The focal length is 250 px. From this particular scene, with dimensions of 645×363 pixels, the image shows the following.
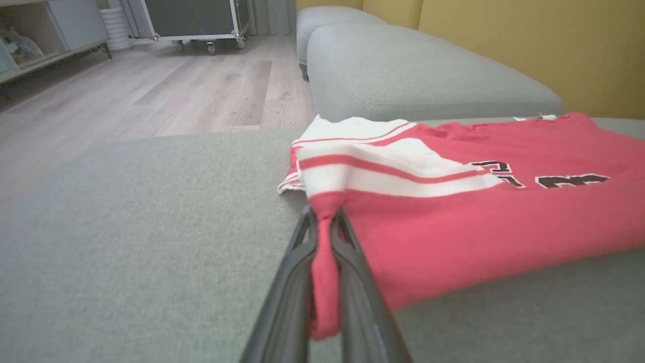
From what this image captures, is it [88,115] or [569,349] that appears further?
[88,115]

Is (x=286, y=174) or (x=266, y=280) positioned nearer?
(x=266, y=280)

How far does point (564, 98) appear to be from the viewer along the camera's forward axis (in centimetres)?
61.5

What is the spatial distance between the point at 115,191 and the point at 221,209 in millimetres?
119

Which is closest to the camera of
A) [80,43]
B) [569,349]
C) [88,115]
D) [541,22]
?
[569,349]

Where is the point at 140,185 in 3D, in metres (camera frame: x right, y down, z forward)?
(-0.177, -0.007, 0.236)

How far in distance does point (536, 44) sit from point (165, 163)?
3.213 feet

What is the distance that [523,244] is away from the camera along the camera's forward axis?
0.453 ft

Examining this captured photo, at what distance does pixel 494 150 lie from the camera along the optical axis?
0.842 feet

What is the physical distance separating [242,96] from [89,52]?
2.048 meters

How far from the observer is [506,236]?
0.462 ft

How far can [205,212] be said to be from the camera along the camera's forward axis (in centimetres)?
20.2

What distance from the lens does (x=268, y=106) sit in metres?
1.323

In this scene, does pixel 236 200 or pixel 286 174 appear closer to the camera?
pixel 236 200

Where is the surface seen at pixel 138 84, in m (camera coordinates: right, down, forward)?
(-1.190, -0.696, 1.558)

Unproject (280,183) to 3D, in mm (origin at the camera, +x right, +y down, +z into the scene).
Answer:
(-37, -7, 220)

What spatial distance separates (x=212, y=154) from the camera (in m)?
0.279

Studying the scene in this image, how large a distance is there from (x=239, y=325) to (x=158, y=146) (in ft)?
0.891

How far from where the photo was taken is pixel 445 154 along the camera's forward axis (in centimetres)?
25.3

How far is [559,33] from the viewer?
61.4cm

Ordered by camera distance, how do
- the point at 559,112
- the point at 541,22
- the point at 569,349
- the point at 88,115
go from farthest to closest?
1. the point at 88,115
2. the point at 541,22
3. the point at 559,112
4. the point at 569,349

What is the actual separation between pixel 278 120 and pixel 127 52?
2230 millimetres

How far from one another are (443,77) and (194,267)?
0.633m
